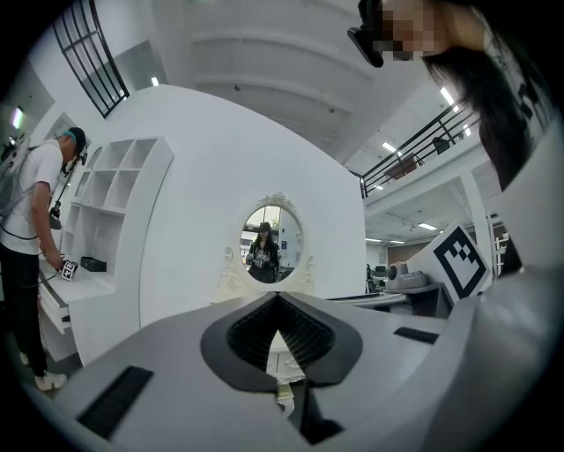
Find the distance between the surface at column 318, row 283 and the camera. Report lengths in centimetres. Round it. 92 centimetres
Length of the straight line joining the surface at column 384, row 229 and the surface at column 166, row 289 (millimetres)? 6188 millimetres
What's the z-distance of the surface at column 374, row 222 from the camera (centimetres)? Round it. 386 centimetres
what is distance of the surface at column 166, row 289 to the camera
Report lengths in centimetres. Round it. 72 centimetres
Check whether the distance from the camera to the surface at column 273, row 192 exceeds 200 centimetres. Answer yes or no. No
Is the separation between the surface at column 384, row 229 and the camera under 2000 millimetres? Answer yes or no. No
